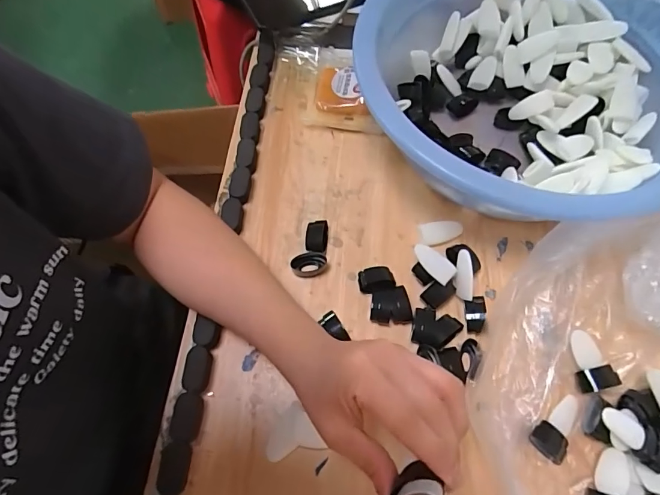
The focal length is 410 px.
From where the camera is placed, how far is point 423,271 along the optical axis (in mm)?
384

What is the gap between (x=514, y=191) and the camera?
310 millimetres

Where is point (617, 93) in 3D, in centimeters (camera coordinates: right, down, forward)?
(30.7, -16.5, 43.9)

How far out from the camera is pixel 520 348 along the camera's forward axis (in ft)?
1.177

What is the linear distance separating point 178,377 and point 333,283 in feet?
0.536

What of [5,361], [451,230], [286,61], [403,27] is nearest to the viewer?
[5,361]

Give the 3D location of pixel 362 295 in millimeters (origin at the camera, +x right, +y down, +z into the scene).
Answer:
(31, 45, 391)

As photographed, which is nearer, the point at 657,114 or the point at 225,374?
the point at 225,374

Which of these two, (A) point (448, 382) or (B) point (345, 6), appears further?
(B) point (345, 6)

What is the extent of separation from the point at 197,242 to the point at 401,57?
1.070 ft

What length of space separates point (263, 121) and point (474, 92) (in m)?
0.251

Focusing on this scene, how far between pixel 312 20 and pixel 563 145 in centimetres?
32.6

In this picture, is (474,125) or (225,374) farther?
(474,125)

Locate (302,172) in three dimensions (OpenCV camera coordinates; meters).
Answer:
(-0.030, -0.083, 0.455)

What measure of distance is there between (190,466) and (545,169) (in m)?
0.415

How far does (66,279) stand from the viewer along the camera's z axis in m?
0.284

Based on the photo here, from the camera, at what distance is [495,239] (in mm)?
419

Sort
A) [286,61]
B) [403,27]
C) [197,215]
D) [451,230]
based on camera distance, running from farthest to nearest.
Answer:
[286,61]
[403,27]
[451,230]
[197,215]

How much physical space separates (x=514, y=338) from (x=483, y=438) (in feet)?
0.295

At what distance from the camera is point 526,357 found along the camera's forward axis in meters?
0.355

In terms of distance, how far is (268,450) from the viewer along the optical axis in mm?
335

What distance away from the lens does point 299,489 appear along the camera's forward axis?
32.0 cm

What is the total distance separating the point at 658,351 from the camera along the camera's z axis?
1.199ft
